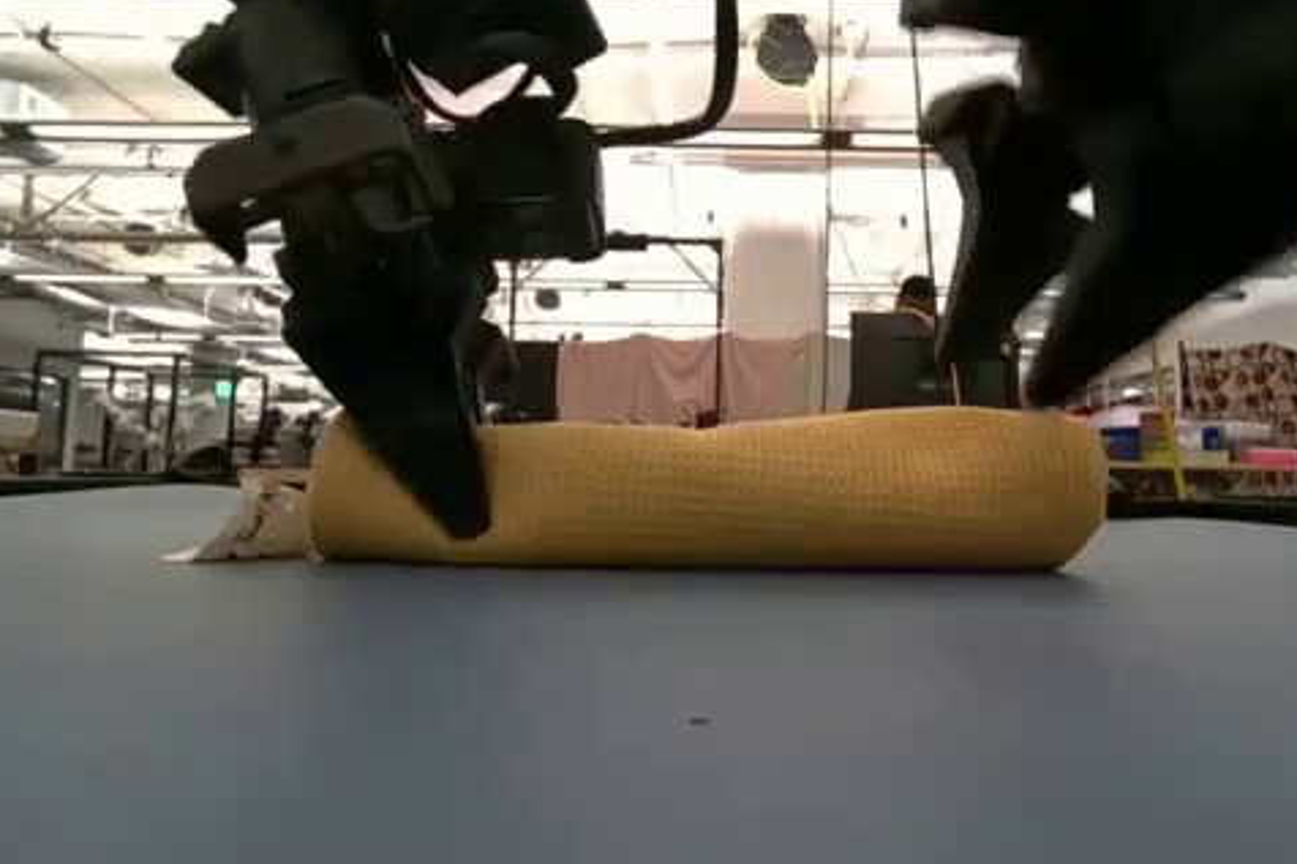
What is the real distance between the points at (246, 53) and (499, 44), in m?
0.087
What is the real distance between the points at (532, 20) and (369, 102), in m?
0.109
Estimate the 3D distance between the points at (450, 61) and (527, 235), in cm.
6.7
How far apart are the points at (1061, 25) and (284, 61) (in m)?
0.248
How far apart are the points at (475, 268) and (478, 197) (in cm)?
4.4
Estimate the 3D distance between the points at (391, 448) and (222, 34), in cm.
17.4
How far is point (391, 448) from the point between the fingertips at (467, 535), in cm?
3.6
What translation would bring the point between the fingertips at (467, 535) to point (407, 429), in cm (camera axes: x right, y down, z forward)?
-1.6, -3.3, -0.8
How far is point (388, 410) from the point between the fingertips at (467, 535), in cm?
4.5
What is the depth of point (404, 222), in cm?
26.5
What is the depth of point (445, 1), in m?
0.299
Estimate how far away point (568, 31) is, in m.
0.322
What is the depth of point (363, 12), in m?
0.327
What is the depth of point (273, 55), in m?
0.302
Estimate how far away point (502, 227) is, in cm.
30.7
